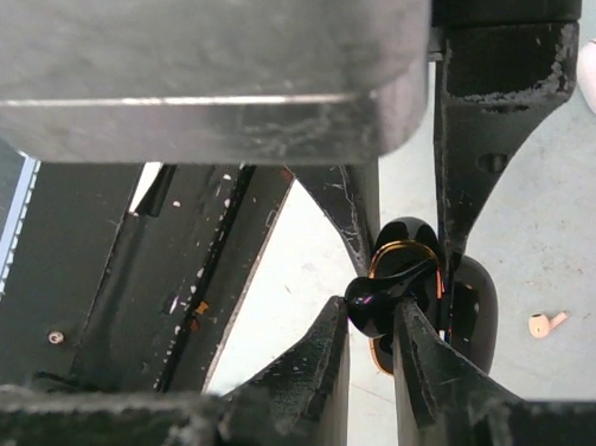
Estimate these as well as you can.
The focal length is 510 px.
* **farther from viewpoint point [529, 115] vs point [260, 312]:** point [260, 312]
* **more remote of point [479, 380] and point [587, 243]:** point [587, 243]
* **farther from viewpoint point [216, 364] vs point [538, 73]:** point [216, 364]
* **camera-to-point [526, 375] distance (millimeters):** 372
* **measured distance point [538, 73] to point [260, 312] (millimeters):** 317
